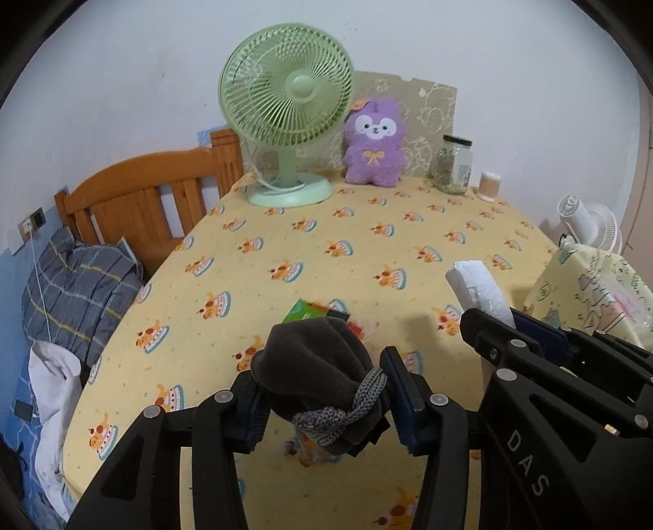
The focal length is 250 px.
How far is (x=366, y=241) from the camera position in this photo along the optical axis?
1.087 ft

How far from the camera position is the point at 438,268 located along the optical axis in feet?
0.938

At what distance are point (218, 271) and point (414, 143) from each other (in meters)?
0.562

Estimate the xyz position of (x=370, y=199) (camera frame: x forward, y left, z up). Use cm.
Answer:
(45.1, -7.8, 16.1)

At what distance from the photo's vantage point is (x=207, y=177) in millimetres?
600

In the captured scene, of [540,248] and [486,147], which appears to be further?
[486,147]

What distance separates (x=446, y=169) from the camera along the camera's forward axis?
0.493 meters

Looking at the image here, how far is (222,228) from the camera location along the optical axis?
14.46 inches

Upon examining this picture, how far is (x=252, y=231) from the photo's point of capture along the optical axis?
35.4cm

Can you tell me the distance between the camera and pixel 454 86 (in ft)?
1.406

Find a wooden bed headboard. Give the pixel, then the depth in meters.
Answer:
(143, 196), 0.600 meters

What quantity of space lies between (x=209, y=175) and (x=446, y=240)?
23.67 inches

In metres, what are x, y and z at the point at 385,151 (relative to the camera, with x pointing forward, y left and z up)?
(0.474, -0.119, 0.287)

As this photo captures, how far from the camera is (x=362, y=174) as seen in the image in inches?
19.99

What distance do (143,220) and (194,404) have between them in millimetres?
786

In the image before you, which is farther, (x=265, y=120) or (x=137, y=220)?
(x=137, y=220)

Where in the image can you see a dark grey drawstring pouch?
(314, 366)

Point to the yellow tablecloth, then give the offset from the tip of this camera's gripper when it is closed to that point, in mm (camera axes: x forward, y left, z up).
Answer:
(326, 245), offset (192, 3, 86)

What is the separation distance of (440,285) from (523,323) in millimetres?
162

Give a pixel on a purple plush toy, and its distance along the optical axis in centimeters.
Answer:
(373, 143), 46.9 centimeters

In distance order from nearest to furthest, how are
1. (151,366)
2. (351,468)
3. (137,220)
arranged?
1. (351,468)
2. (151,366)
3. (137,220)
